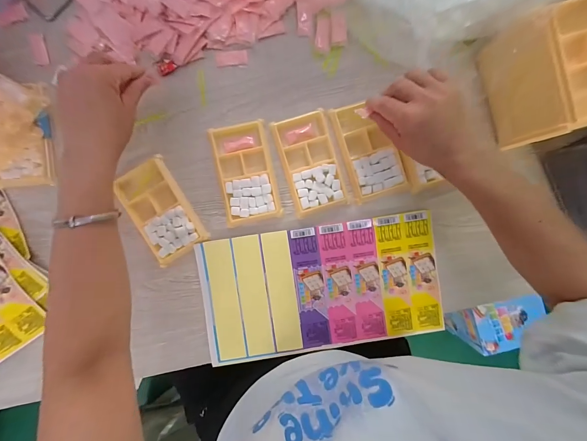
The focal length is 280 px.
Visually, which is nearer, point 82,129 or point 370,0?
point 82,129

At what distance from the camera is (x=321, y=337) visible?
0.393 m

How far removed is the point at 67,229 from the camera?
25.6 centimetres

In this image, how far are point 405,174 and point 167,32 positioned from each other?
382 millimetres

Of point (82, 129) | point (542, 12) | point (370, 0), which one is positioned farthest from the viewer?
point (370, 0)

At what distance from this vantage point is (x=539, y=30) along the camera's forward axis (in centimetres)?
30.6

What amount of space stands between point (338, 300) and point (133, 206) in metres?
0.314

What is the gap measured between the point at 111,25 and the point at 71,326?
38.3cm

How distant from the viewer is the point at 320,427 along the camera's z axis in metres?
0.261

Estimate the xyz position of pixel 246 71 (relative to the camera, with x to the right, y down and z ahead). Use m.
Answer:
(-0.066, -0.207, 0.381)

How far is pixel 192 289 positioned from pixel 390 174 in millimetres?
322

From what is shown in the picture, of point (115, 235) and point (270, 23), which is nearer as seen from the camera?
point (115, 235)

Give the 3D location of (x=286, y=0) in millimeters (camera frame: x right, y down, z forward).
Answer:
(-9, -302, 375)

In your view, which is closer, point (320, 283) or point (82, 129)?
point (82, 129)

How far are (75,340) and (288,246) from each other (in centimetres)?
24.6

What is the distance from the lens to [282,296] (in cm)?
38.5

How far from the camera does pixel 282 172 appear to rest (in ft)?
1.270

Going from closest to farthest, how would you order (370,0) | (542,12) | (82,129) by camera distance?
1. (82,129)
2. (542,12)
3. (370,0)

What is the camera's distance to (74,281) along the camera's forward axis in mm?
250

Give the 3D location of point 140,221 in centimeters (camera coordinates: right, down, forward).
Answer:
(-21.0, 0.2, 37.1)

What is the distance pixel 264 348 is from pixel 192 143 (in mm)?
305

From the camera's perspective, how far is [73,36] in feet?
1.194

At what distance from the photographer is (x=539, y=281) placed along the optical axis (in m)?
0.317
